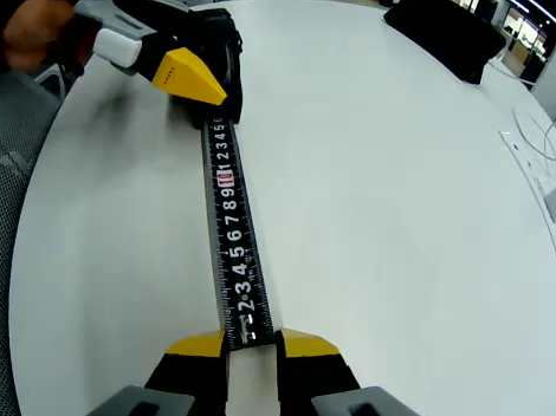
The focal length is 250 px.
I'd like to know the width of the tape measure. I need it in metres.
0.023 metres
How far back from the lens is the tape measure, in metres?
0.123 metres
